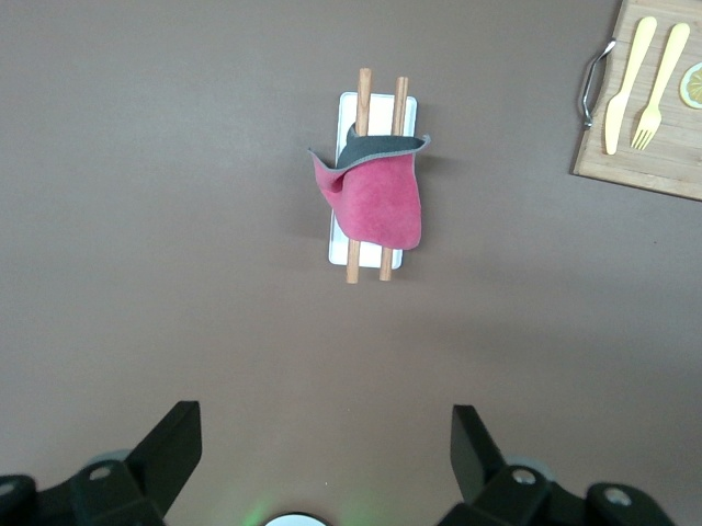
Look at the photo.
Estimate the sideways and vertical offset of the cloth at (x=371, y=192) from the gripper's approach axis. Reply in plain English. The in-plane displacement from the gripper axis to the cloth at (x=371, y=192) amounts to 2.9 cm to the right and 11.9 cm up.
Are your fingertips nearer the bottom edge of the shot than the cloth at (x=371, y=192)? Yes.
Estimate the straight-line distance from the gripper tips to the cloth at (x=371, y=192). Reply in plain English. Right now, the cloth at (x=371, y=192) is 35.0 cm from the gripper tips.
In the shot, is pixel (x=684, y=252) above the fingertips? Yes.
